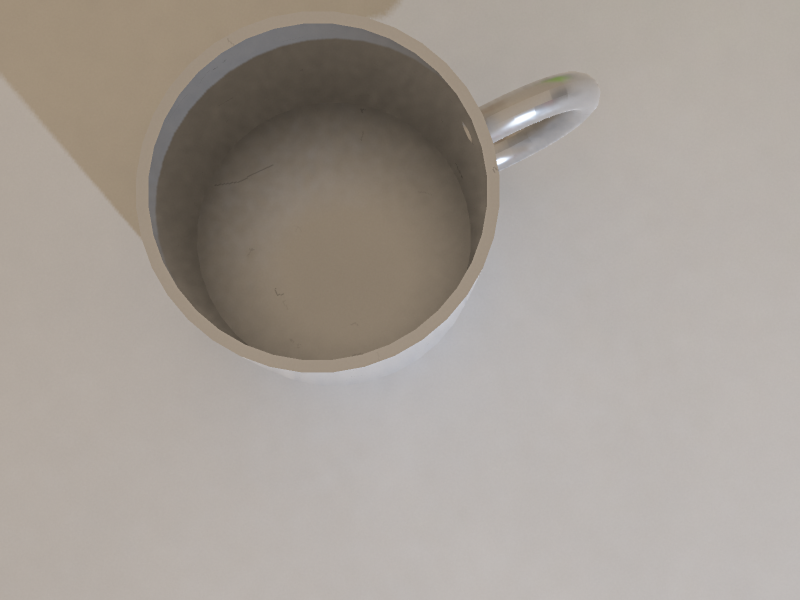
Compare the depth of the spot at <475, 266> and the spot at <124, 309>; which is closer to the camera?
spot at <475, 266>
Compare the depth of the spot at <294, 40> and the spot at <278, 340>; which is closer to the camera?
spot at <294, 40>
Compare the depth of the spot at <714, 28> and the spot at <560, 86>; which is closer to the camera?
spot at <560, 86>
